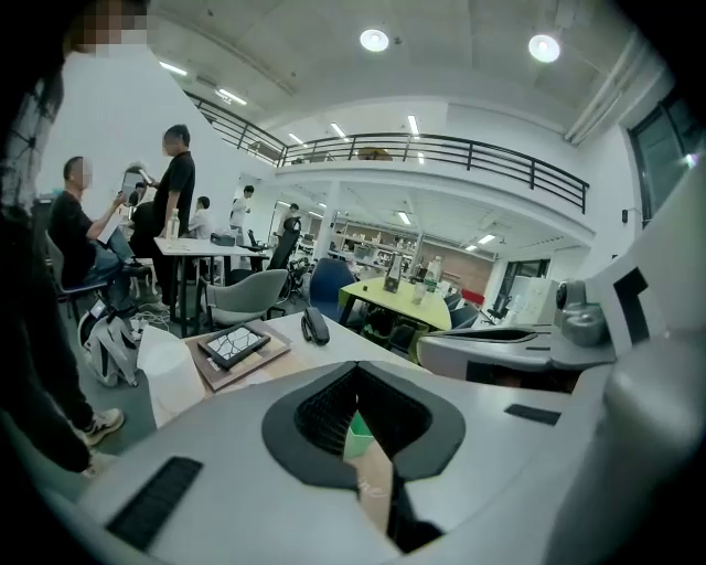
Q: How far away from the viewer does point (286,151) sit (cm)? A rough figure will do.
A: 397 centimetres
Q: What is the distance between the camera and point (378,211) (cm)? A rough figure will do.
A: 499 centimetres
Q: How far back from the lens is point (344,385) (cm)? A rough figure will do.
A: 9 centimetres
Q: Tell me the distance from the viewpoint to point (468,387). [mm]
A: 62 millimetres
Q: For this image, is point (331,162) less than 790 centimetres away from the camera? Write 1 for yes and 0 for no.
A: 1
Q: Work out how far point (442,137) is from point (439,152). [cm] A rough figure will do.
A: 37 centimetres
